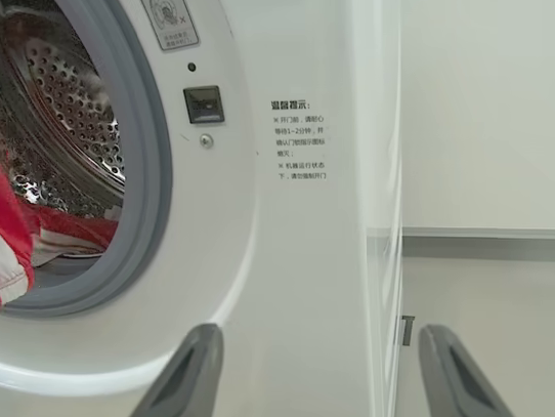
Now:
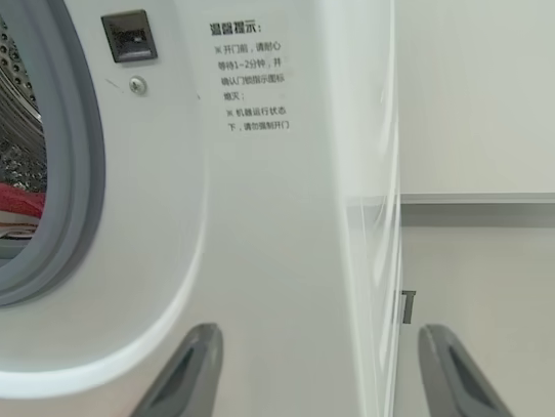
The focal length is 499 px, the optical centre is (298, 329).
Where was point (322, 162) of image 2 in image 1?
[350, 205]
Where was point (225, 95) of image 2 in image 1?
[278, 153]
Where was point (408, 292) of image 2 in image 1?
[407, 317]
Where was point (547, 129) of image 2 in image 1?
[536, 173]
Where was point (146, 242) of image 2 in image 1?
[198, 264]
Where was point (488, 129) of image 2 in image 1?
[483, 171]
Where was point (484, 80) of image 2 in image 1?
[480, 128]
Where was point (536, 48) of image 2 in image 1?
[526, 101]
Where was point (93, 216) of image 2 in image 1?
[155, 242]
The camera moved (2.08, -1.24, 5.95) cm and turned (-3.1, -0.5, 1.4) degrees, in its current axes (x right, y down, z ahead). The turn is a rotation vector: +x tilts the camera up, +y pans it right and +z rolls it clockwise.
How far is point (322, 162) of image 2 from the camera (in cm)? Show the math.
Same point in image 1: (350, 205)
Lens distortion: small
Without the rotation = (350, 205) rotated by (3.1, 0.5, -1.4) degrees = (352, 174)
Shift in x = 352 - 322 = 30 px
Pixels from centre = 352 - 298 = 54 px
Depth = (focal length * move right - pixels from centre * move ahead) / shift = (499 * 2.08 - 54 * 5.95) / 30 = (1037.92 - 321.3) / 30 = 716.62 / 30 = 23.9 cm
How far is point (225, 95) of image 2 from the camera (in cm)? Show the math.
Same point in image 1: (278, 153)
Lens distortion: small
Without the rotation = (278, 153) rotated by (3.1, 0.5, -1.4) degrees = (277, 123)
Shift in x = 277 - 225 = 52 px
Pixels from centre = 277 - 298 = -21 px
Depth = (focal length * move right - pixels from centre * move ahead) / shift = (499 * 2.08 - (-21) * 5.95) / 52 = (1037.92 - (-124.95)) / 52 = 1162.87 / 52 = 22.4 cm
